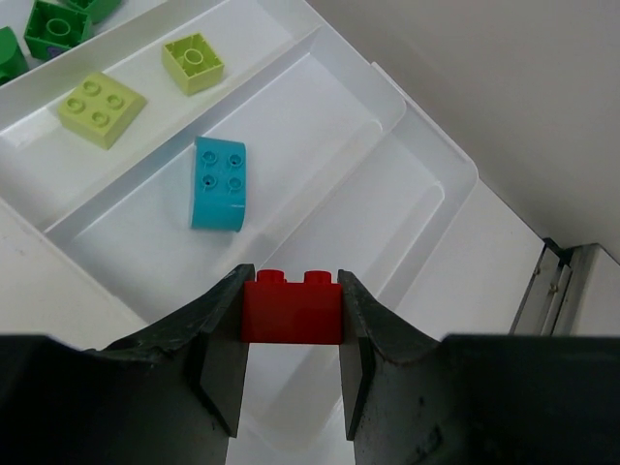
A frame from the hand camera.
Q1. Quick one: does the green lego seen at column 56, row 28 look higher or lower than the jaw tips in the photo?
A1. Higher

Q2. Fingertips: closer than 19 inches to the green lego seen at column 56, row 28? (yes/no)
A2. Yes

